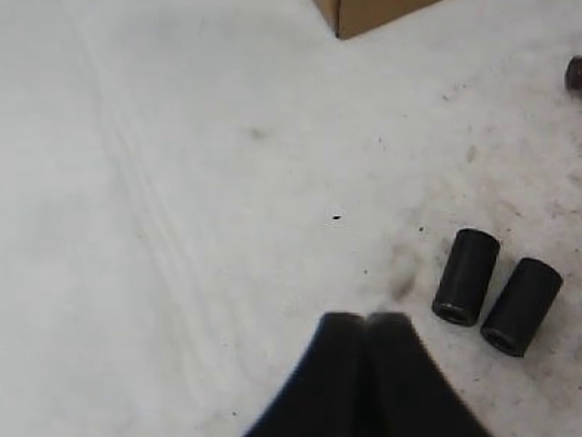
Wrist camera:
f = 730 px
depth reading for pixel x=212, y=200: 0.312 m
depth reading for pixel x=492, y=288: 0.285 m
depth reading for pixel x=191, y=368: 0.283 m
depth reading for pixel x=153, y=282: 0.298 m
depth reading for pixel x=285, y=277: 0.294 m
depth reading for pixel x=323, y=166: 0.314 m
